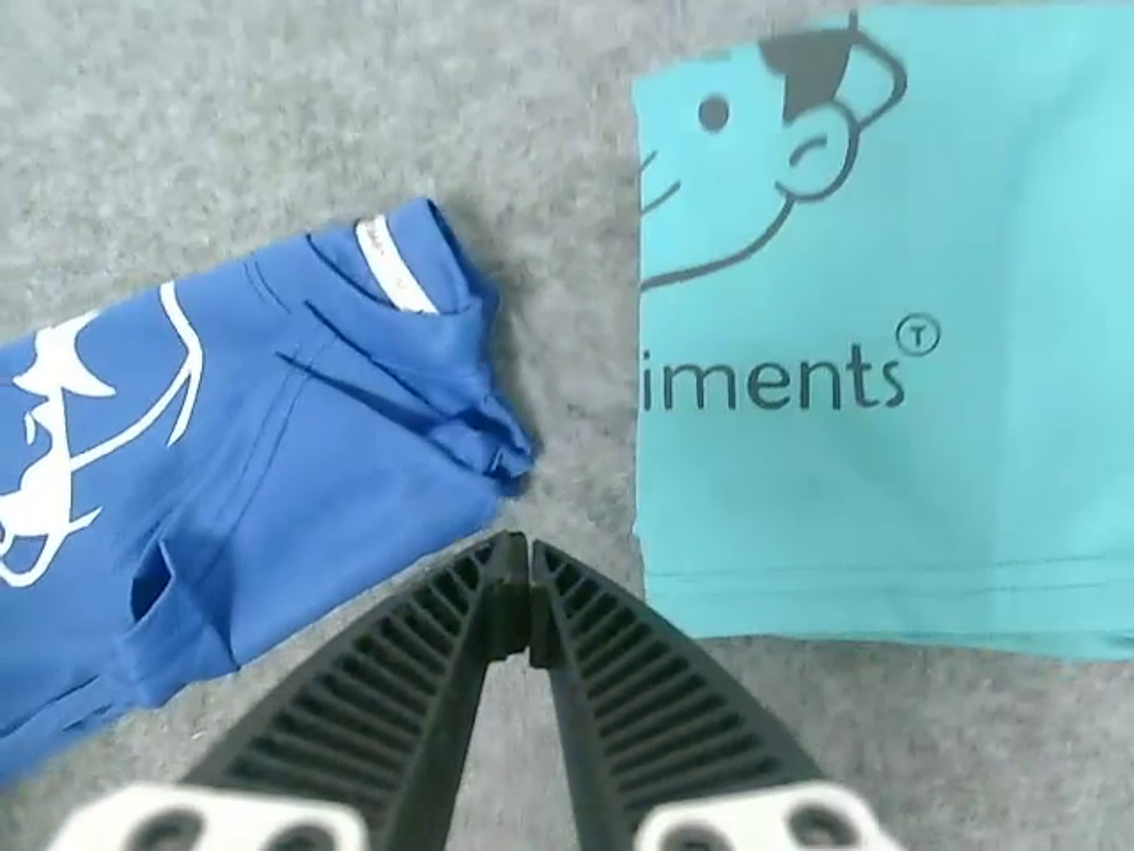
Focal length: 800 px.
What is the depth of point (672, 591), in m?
0.22
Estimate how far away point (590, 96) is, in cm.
29.8
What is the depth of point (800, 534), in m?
0.21
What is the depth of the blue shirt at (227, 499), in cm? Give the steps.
Actual span ≈ 13.0 cm
Endpoints: (129, 297), (292, 632)
Span in pixels = sqrt((292 - 129)^2 + (632 - 297)^2) = 373 px
Distance from the camera = focal length * actual span / span in pixels = 800 * 13.0 / 373 = 27.9 cm
